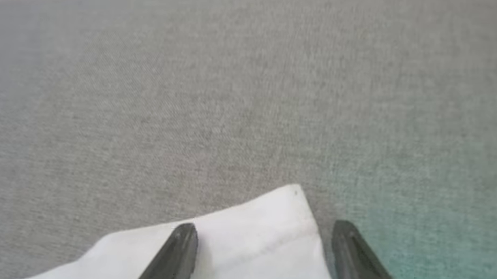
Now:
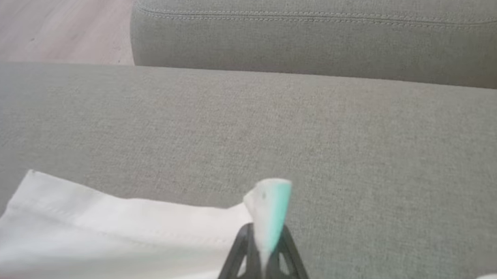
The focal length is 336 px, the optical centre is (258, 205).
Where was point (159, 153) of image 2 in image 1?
[80, 173]
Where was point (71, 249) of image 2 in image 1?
moved
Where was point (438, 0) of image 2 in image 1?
out of view
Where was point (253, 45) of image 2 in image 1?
out of view
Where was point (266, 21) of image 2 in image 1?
out of view
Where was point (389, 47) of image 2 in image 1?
out of view
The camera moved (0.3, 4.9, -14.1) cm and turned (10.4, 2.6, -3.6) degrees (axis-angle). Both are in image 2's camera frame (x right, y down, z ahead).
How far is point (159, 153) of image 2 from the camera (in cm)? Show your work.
Same point in image 1: (80, 173)
Lens distortion: small
With the camera's turn undone = (80, 173) rotated by (-10.4, -2.6, 3.6) degrees = (61, 222)
Parallax in x = 61 - 159 = -98 px
Pixels from centre = 61 - 258 = -197 px
Depth = (focal length * move right - pixels from centre * move ahead) / parallax = (336 * 0.3 - (-197) * (-14.1)) / (-98) = (100.8 - 2777.7) / (-98) = -2676.9 / (-98) = 27.3 cm
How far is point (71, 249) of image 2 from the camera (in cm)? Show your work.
Same point in image 1: it moved, so can't triangulate
Estimated depth ≈ 11.8 cm
